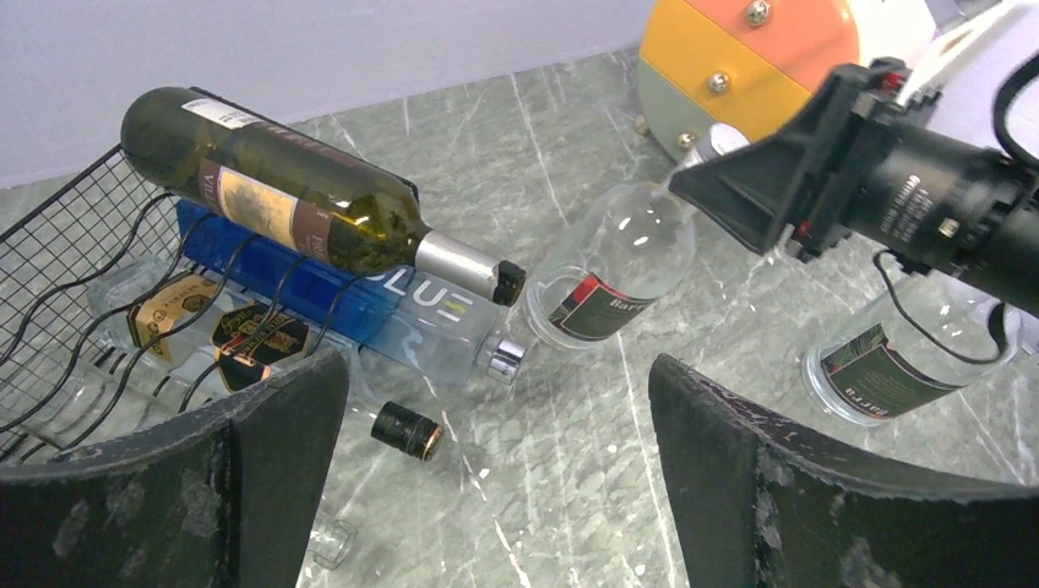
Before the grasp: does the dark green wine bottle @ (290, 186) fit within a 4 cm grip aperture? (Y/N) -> N
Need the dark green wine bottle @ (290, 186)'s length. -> roughly 29.1 cm
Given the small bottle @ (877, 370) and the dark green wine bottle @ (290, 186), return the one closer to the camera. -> the dark green wine bottle
